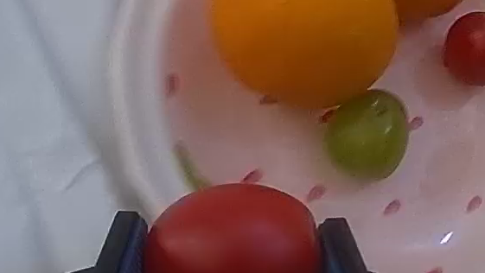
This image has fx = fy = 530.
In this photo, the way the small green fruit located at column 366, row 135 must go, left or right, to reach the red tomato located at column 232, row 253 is left.
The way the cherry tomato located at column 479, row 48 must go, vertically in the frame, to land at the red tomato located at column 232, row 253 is down.
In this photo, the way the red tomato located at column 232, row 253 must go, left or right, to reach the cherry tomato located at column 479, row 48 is right.
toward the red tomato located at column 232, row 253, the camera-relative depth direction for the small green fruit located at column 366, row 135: closer
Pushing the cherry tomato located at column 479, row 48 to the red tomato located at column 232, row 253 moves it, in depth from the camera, closer
